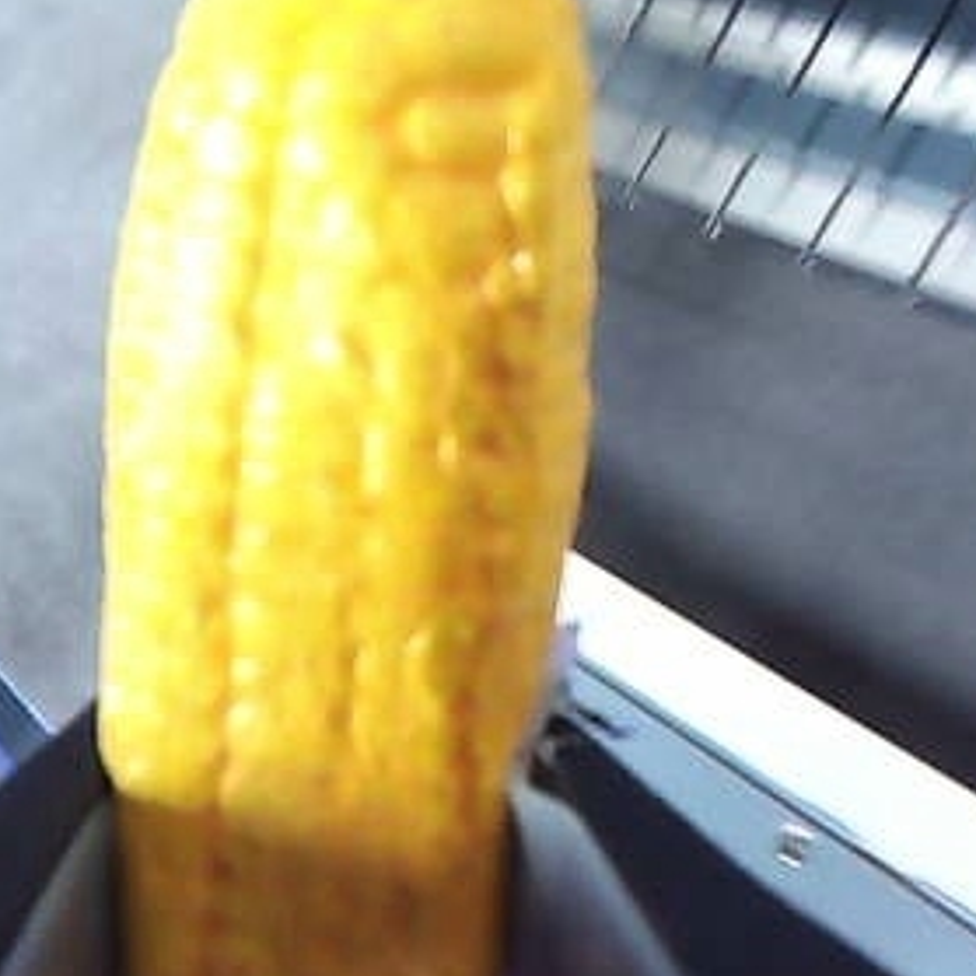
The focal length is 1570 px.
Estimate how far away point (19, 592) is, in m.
0.552
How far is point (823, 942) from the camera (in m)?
0.091
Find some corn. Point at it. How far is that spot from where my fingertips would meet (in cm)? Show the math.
Where the fingertips would meet: at (324, 732), depth ≈ 13.4 cm
Corn: at (355, 257), depth ≈ 9.9 cm
Ahead = object depth − fingertip depth = 9.9 − 13.4 = -3.5 cm
Right of the fingertips ≈ 0.2 cm
Down from the fingertips ≈ -3.7 cm
Straight-line distance = √(ahead² + right² + down²) = √((-3.5)² + 0.2² + (-3.7)²) = 5.1 cm
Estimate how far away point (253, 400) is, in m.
0.101
